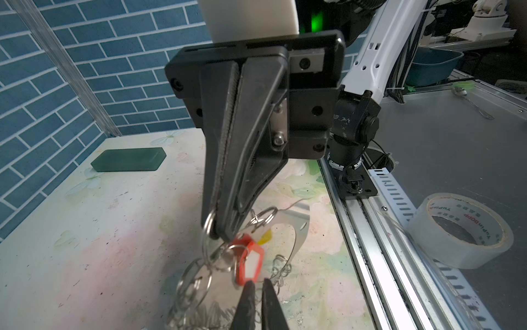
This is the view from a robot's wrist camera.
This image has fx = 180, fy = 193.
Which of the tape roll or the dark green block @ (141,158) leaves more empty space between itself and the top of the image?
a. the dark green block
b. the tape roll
b
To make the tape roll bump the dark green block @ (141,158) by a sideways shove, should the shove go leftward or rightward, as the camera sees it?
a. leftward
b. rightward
a
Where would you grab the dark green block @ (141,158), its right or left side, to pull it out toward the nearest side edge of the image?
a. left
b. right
a
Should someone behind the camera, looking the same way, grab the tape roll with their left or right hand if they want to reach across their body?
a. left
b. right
a
